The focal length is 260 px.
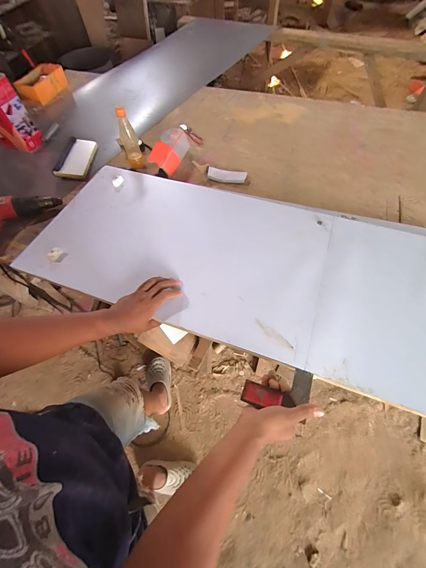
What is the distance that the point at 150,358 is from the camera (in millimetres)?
1453

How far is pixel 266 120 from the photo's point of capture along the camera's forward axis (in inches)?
46.61

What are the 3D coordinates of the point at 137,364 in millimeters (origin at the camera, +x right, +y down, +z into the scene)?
(-430, 456, 1458)

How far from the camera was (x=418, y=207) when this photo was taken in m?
0.844

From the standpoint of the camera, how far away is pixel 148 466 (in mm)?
1183

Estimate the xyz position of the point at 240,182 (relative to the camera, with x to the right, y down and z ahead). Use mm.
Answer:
(100, -369, 934)

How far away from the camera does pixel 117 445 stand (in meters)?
0.540

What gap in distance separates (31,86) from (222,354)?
5.634 feet

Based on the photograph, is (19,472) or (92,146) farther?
(92,146)

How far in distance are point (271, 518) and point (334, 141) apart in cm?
164.7

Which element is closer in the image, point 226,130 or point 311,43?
point 226,130

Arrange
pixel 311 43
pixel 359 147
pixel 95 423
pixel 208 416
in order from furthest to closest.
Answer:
pixel 311 43 > pixel 208 416 > pixel 359 147 > pixel 95 423

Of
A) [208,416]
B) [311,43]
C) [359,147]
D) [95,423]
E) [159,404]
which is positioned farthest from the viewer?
[311,43]

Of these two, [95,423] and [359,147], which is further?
[359,147]

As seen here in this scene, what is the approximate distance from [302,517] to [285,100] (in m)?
1.965

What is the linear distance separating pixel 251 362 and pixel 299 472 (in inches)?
21.12

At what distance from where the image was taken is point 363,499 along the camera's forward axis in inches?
45.29

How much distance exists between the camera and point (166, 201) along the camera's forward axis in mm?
849

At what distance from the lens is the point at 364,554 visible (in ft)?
3.464

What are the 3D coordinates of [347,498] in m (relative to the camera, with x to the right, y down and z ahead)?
(0.607, 0.971, 1.157)

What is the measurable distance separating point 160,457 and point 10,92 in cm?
169.4

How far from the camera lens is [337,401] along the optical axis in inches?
51.06

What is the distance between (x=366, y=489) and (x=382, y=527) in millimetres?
130
